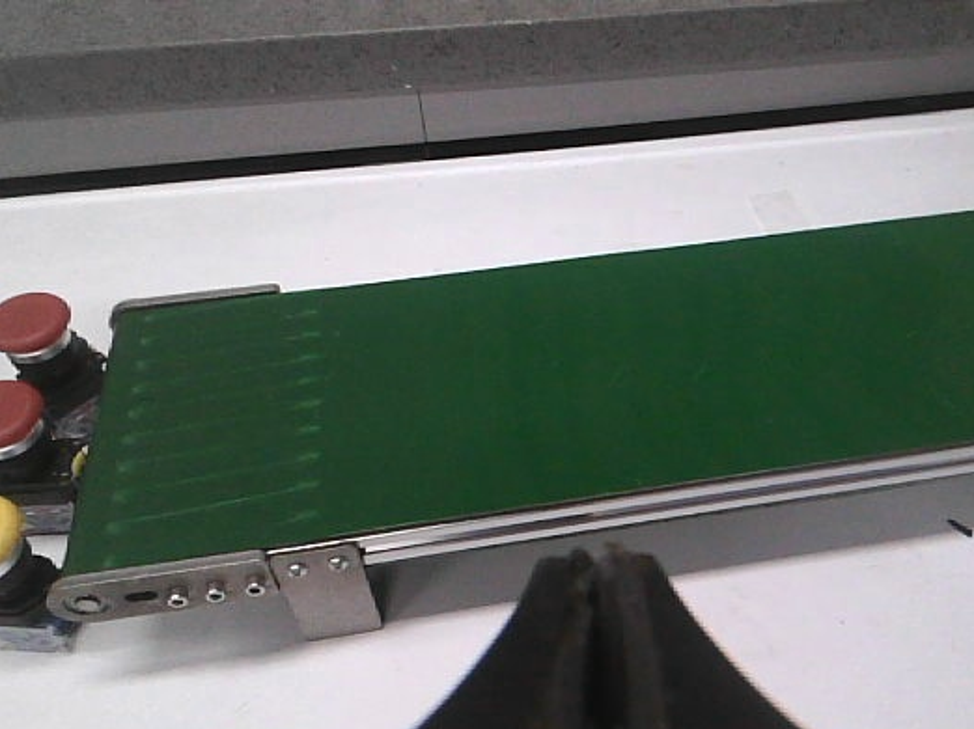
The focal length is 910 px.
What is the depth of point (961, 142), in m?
0.655
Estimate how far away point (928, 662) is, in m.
0.400
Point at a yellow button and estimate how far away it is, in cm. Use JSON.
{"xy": [8, 541], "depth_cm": 35.4}
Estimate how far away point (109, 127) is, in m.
0.586
